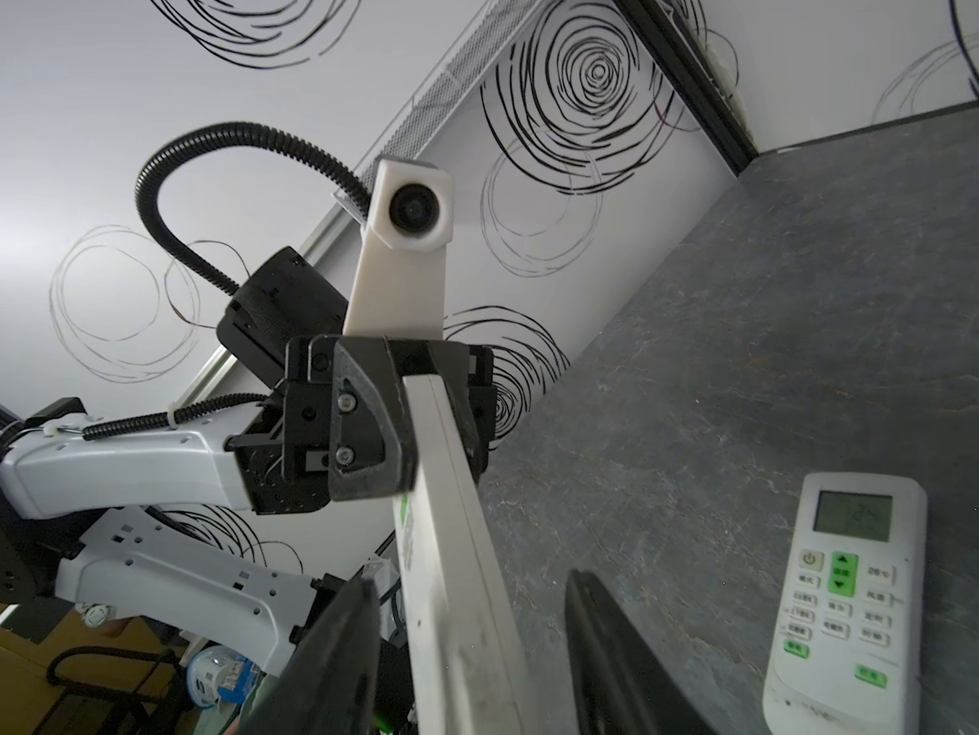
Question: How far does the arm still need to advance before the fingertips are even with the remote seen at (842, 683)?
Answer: Approximately 0.053 m.

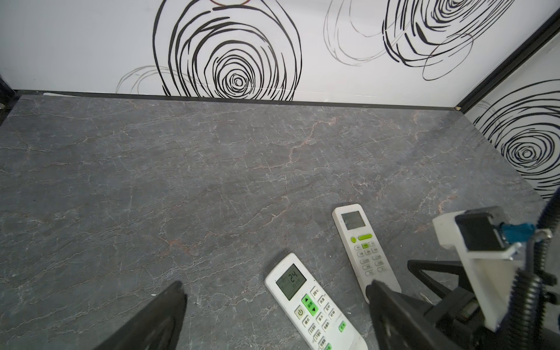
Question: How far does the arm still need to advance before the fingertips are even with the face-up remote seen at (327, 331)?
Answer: Approximately 0.074 m.

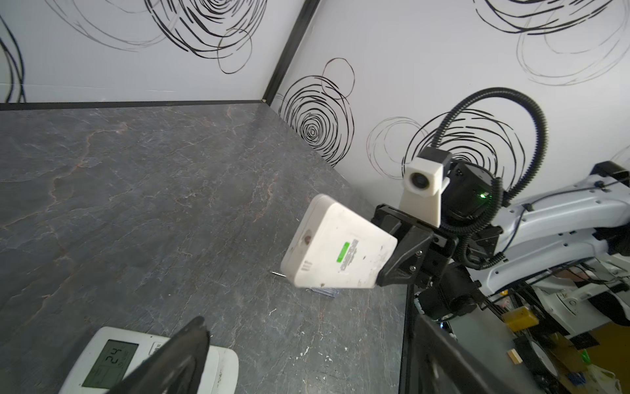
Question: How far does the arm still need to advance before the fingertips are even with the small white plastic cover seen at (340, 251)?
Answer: Approximately 0.060 m.

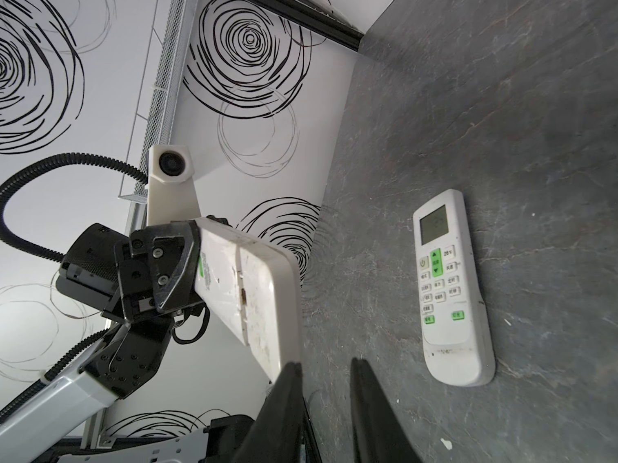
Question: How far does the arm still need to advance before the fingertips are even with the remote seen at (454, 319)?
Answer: Approximately 0.091 m.

